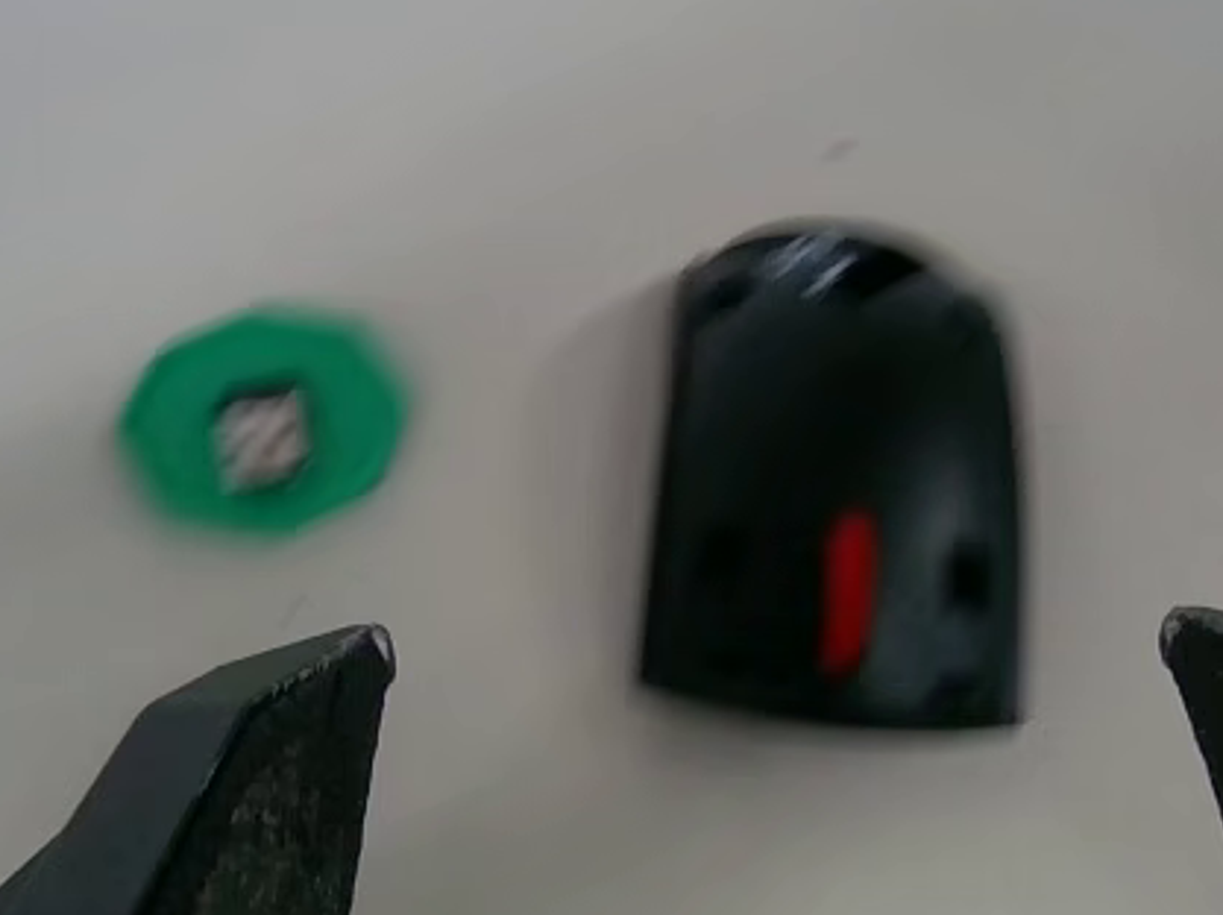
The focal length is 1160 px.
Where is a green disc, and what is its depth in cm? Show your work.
Location: (259, 417)
Edges: (142, 482), (389, 359)
Apparent size = √((389 − 142)² + (482 − 359)²) = 276 px
Actual size ≈ 4.6 cm
Depth = focal length × actual size ÷ apparent size = 1160 × 4.6 ÷ 276 = 19.3 cm
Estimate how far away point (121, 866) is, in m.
0.061
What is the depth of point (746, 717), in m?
0.162
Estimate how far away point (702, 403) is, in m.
0.187
